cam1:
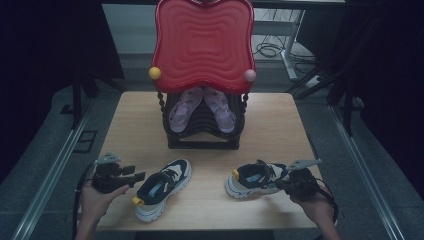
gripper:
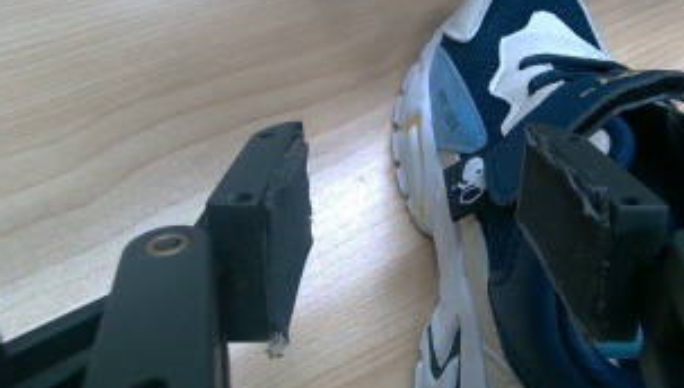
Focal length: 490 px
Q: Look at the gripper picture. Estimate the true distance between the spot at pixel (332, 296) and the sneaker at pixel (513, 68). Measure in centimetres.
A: 10.2
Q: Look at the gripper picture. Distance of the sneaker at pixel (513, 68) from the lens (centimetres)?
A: 16.4
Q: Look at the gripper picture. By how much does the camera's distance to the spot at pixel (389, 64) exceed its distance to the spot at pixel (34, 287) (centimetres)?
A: 6.3
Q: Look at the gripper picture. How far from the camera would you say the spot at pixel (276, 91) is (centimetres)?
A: 20.7
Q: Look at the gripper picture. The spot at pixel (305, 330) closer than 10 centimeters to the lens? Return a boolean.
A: False
